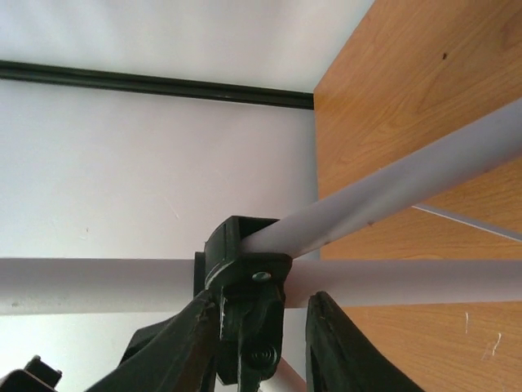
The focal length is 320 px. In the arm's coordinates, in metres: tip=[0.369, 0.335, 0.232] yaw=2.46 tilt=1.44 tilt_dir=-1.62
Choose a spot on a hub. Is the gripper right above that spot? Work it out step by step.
Hub: pixel (245, 260)
Spot straight below the gripper: (265, 303)
Offset right in the image: about 0.006 m (as if seen from straight overhead; perspective puts the point's pixel left of the landing spot)
Offset up in the image: about 0.011 m
Image right, in the arm's axes = (cos(yaw), sin(yaw)) = (cos(2.46), sin(2.46)) = (-0.777, 0.630)
Image up, in the arm's axes = (-sin(yaw), cos(yaw)) = (-0.630, -0.777)
Move = offset right * image right + offset up * image up = 0.006 * (-0.777, 0.630) + 0.011 * (-0.630, -0.777) = (-0.012, -0.005) m
Target = tip + move = (0.369, 0.335) + (-0.012, -0.005) = (0.357, 0.330) m
Length of the move = sqrt((-0.012)^2 + (-0.005)^2) = 0.013 m
Lined up (within 0.02 m)? 0.013 < 0.02, so yes
